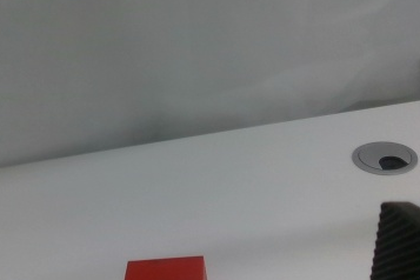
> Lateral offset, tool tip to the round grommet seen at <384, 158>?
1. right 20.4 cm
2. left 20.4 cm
1. right 20.4 cm
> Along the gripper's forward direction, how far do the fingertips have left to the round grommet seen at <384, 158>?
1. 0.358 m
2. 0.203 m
1. 0.358 m
